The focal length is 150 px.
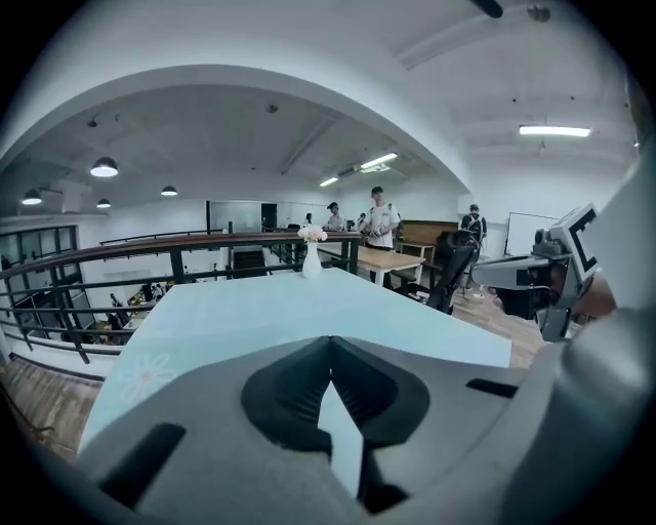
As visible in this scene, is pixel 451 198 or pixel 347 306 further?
pixel 451 198

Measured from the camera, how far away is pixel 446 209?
10.889ft

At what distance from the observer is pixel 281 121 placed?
8.634 ft

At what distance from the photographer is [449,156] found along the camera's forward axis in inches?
72.78

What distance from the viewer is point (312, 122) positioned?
8.960 feet

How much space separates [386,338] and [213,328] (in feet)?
1.57

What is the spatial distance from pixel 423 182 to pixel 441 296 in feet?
13.86

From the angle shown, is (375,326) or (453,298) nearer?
(375,326)

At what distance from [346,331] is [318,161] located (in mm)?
5504

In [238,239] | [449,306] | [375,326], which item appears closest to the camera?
[375,326]

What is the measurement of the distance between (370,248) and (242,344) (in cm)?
208.2

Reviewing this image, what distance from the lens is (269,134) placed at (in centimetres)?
309.3

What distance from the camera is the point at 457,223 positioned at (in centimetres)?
306.7

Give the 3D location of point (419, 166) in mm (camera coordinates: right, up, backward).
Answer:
(2787, 2851, -3813)

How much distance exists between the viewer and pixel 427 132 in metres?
1.47

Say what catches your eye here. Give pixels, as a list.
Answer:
- dark railing [155, 247]

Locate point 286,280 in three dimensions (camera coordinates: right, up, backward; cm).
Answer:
(-20.9, -9.9, -78.1)

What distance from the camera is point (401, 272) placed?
123.7 centimetres
